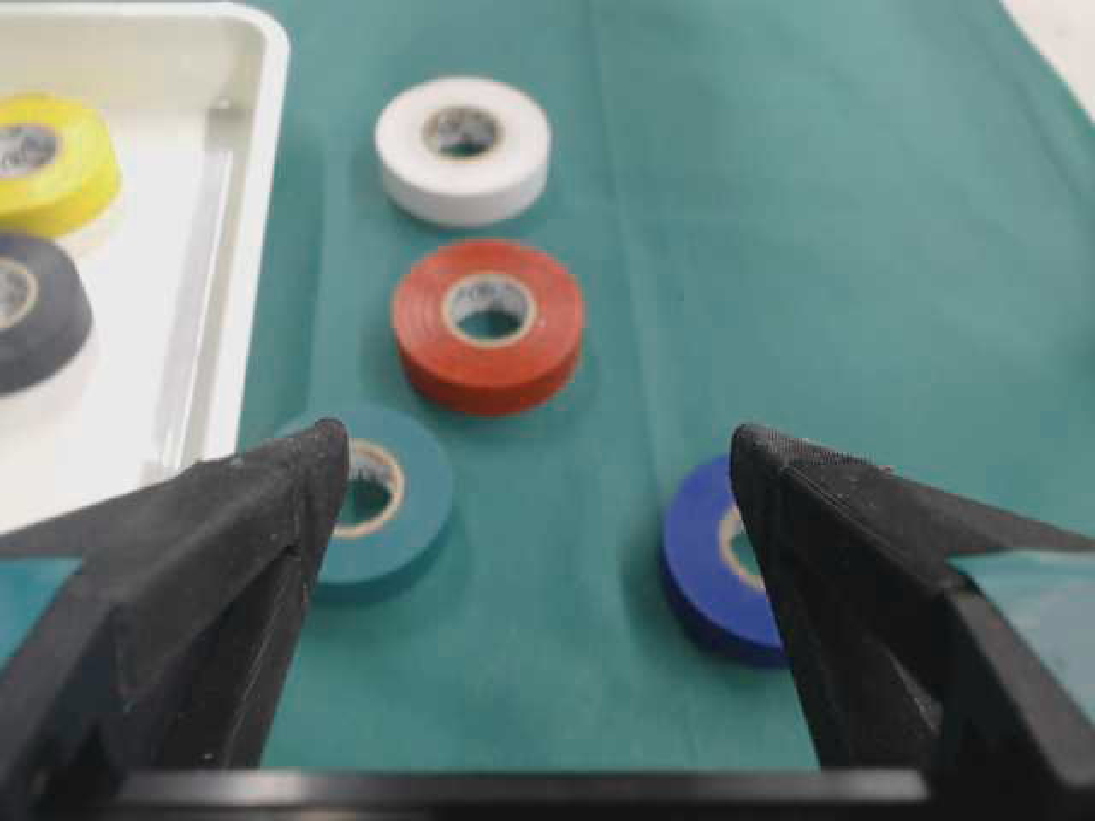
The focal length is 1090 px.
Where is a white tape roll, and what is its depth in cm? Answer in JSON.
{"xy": [462, 141], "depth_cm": 49.2}
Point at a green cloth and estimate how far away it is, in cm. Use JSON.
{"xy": [815, 209], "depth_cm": 48.3}
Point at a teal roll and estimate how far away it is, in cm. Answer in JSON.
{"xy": [397, 457], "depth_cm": 37.3}
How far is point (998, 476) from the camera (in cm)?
40.3
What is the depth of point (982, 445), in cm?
41.1
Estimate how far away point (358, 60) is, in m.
0.528
